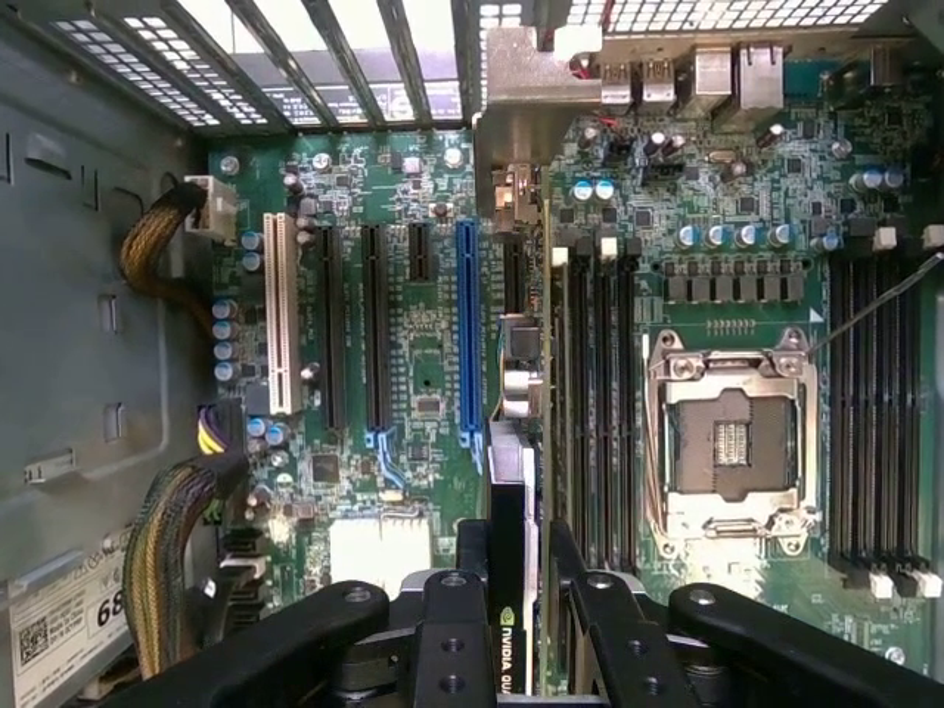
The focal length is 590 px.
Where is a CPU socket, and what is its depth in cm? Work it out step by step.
Location: (732, 416)
Endpoints: (730, 352), (732, 536)
Apparent size = sqrt((732 - 730)^2 + (536 - 352)^2) = 184 px
Real size: about 8.2 cm
Depth = focal length * real size / apparent size = 590 * 8.2 / 184 = 26.3 cm
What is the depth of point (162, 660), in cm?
18.9
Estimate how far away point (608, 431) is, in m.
0.257
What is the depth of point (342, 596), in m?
0.106
